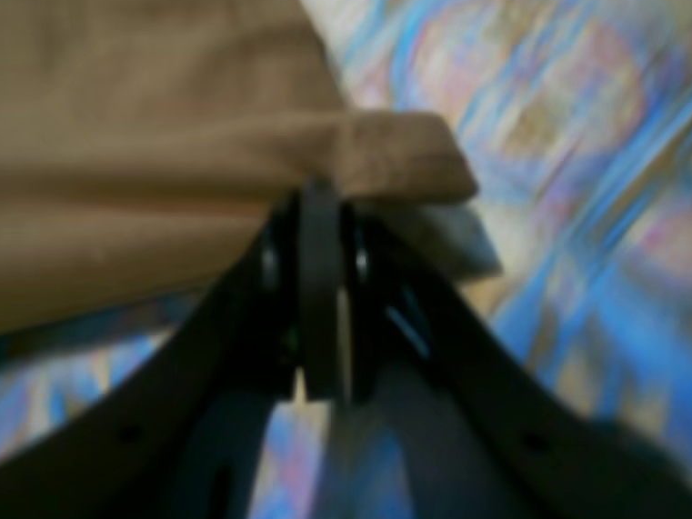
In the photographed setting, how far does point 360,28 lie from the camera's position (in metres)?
0.17

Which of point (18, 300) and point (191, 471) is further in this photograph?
point (18, 300)

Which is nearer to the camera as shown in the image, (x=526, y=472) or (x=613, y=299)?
(x=526, y=472)

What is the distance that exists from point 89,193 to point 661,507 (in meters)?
0.14

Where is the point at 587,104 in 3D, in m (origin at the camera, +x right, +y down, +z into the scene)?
(0.075, -0.048, 0.156)

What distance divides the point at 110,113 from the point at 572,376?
154 millimetres

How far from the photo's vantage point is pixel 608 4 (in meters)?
0.17

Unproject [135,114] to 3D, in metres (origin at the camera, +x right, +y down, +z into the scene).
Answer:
(-0.064, -0.044, 0.149)

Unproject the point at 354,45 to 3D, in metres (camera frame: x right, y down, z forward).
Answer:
(0.003, -0.072, 0.169)

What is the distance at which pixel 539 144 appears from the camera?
15.4 centimetres

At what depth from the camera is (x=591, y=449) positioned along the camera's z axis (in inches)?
2.27

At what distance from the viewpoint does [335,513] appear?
132 millimetres

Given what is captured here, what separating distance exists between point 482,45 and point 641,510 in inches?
5.88

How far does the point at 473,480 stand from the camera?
62mm

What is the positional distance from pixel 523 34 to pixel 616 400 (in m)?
0.12

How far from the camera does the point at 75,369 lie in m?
0.15

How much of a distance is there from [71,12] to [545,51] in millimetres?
160

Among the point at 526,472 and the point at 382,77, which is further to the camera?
the point at 382,77

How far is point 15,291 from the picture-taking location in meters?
0.13

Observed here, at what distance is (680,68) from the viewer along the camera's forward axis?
0.16m

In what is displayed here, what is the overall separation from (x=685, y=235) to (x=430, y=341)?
0.11 meters
